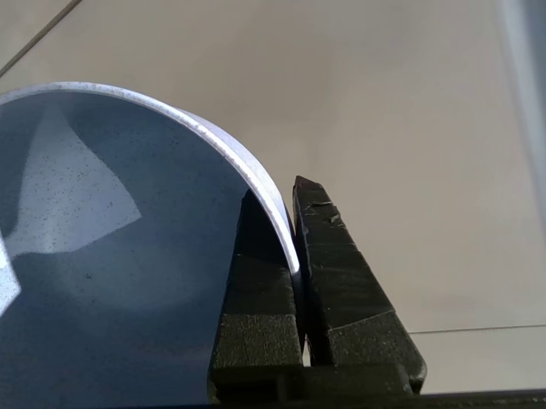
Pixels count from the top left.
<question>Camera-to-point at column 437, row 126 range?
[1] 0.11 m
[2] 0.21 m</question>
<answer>2</answer>
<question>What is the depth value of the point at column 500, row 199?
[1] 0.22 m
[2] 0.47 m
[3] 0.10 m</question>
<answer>1</answer>
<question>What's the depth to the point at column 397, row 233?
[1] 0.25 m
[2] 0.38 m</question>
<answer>1</answer>
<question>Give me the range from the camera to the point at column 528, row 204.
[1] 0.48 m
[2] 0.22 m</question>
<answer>2</answer>
